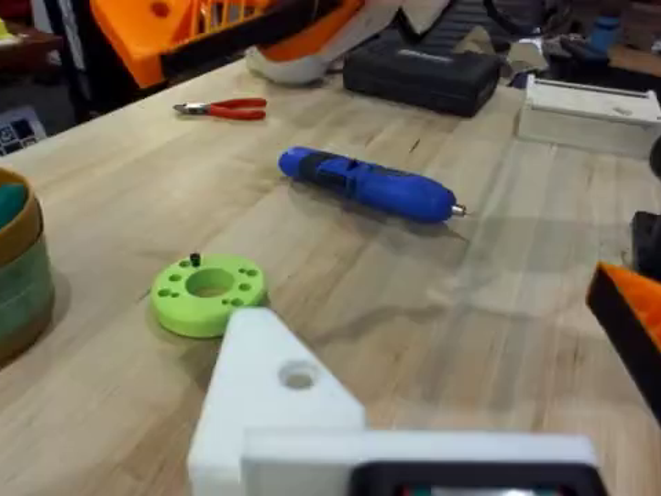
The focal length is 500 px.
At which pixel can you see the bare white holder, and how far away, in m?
[285,400], 0.119 m

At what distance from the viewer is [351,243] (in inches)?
19.39

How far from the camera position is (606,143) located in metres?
0.684

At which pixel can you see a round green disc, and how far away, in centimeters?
(208, 292), 42.3 centimeters

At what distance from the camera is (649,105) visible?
0.703 metres

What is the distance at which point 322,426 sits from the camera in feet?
0.367

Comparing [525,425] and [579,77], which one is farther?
[579,77]

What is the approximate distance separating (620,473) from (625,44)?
6.519ft

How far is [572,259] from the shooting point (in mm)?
478

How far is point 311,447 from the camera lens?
10.1cm

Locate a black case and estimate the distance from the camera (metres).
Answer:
(423, 76), 0.765 metres

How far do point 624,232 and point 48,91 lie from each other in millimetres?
3617

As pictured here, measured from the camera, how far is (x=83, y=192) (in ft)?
1.829

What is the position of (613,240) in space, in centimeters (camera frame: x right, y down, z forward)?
(29.6, -0.8, 50.7)

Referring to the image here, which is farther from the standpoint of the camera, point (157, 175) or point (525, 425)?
point (157, 175)

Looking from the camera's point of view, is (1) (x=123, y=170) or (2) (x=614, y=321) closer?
(2) (x=614, y=321)

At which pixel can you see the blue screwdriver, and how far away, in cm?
(368, 185), 52.2 cm

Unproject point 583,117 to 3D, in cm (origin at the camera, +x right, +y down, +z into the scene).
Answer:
(35.1, -18.1, 67.8)

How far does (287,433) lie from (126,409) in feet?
0.879

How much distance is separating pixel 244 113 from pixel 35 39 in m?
1.022

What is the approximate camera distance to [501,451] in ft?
0.326
